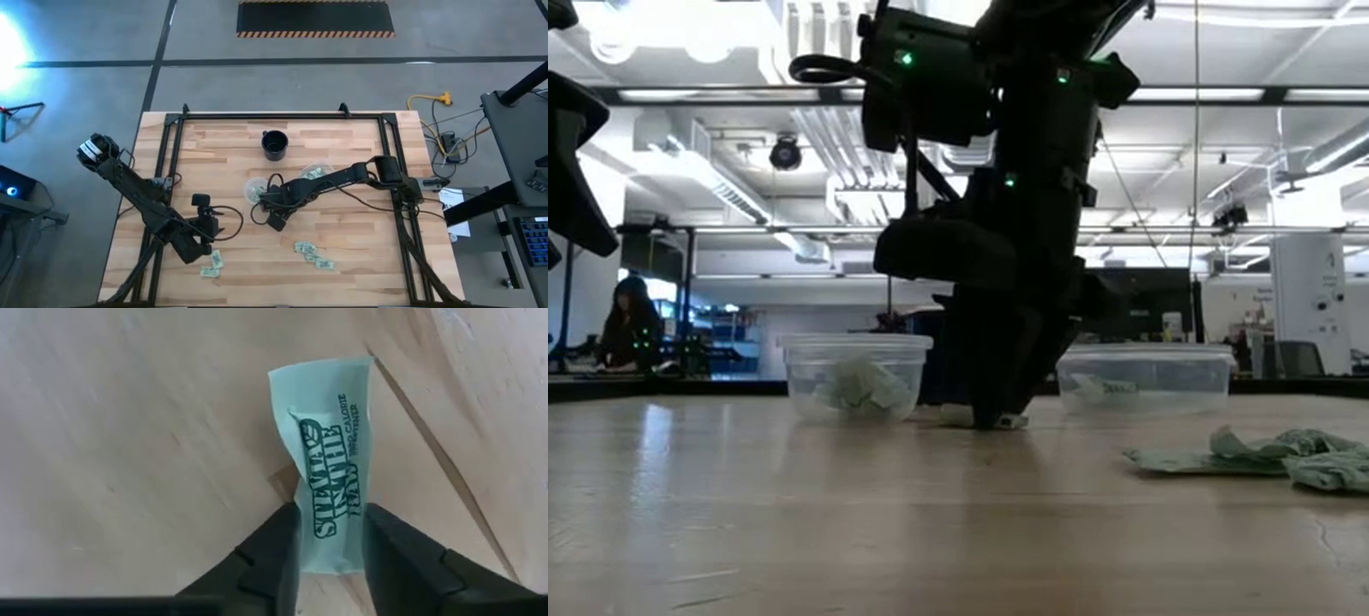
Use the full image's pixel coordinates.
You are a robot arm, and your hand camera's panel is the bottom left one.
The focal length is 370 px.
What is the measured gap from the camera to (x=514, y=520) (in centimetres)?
9.9

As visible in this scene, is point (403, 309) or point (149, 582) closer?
point (403, 309)

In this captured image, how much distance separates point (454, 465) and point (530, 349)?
0.116 feet

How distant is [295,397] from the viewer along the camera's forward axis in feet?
0.309

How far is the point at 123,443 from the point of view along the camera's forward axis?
0.106 metres

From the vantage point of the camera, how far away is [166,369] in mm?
101

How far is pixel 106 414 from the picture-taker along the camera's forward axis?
0.344 ft

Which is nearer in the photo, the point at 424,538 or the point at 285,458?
the point at 424,538

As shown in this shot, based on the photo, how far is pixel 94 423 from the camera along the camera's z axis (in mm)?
106

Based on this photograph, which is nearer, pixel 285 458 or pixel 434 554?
pixel 434 554

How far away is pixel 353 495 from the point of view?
3.76 inches

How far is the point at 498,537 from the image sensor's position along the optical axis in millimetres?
100

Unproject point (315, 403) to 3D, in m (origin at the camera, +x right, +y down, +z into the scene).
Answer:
(0.011, -0.015, 0.093)

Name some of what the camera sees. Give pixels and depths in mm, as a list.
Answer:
- green-and-white Stevia packet (326, 467): 94 mm

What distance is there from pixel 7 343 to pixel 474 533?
0.137 metres

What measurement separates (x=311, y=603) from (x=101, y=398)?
8.2 cm

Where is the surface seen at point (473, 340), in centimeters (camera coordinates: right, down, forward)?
(5.1, -3.1, 9.2)

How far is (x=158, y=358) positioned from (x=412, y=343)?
0.066 m
